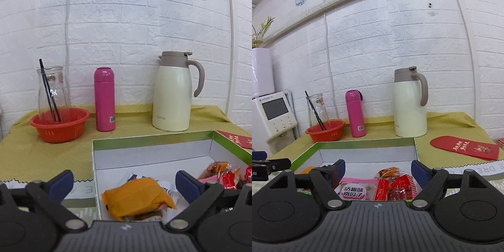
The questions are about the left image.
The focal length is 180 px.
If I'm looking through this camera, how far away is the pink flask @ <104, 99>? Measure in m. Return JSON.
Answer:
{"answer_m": 0.528}
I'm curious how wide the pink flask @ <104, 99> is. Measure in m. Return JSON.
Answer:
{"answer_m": 0.062}
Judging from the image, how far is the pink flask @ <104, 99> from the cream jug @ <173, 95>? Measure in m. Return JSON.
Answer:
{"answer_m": 0.213}
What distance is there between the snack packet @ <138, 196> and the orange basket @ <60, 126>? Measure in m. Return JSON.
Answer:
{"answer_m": 0.302}
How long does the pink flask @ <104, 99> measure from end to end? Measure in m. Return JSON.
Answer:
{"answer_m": 0.201}
